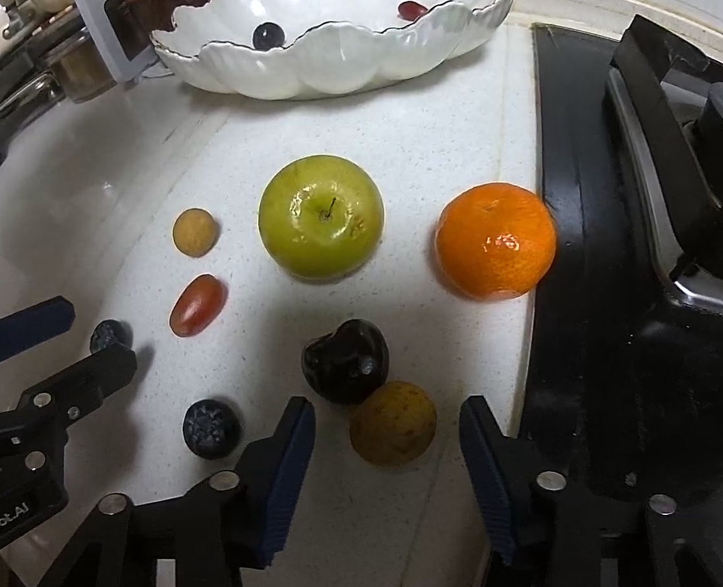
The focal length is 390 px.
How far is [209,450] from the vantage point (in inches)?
4.86

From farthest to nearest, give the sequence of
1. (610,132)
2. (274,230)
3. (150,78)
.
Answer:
(150,78), (610,132), (274,230)

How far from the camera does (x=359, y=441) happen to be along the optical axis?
114 millimetres

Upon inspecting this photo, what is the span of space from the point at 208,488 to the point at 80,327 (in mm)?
164

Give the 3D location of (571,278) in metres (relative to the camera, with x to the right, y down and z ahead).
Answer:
(0.085, -0.006, 0.143)

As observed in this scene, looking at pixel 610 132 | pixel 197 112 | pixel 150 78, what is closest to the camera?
pixel 610 132

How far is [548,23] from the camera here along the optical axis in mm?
293

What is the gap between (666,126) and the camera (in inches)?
5.15

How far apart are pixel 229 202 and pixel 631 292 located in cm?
20.1

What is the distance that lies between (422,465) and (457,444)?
1.4 centimetres

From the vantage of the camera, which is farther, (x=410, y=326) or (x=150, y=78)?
(x=150, y=78)

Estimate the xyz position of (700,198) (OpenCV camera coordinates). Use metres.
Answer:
(0.126, -0.037, 0.104)

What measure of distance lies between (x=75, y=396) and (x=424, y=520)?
0.127m

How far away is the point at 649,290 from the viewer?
0.134 m

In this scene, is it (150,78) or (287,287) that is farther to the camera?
(150,78)

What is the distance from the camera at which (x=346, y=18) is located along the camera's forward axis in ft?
1.025

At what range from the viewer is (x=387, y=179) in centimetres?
19.3

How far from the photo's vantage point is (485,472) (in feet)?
0.274

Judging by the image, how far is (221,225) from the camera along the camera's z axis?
19.4 centimetres

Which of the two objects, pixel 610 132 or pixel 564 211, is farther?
pixel 610 132

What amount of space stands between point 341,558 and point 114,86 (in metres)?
0.528

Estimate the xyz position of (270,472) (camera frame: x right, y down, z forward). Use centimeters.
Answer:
(-2.0, 3.9, 7.9)

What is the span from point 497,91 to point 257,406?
0.772 feet
